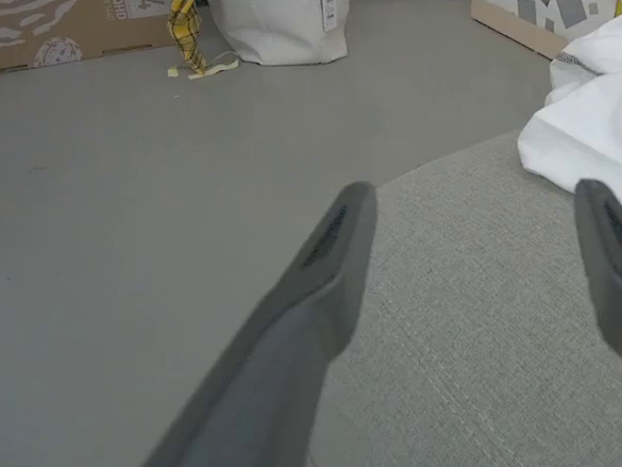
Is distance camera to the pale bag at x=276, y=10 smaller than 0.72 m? No
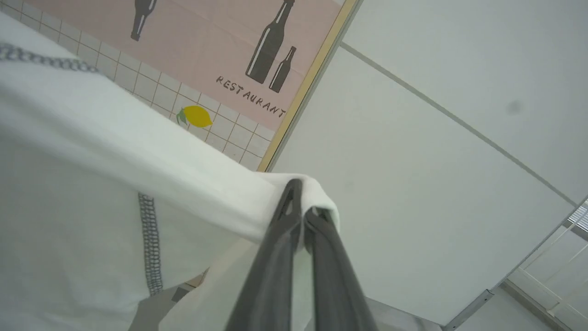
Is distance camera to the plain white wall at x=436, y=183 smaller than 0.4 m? No
